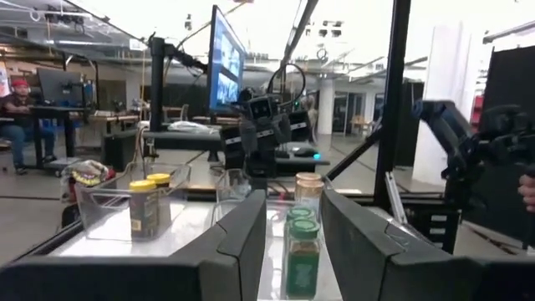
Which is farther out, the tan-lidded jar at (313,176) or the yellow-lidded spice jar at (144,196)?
the tan-lidded jar
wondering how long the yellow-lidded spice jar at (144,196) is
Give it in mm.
117 mm
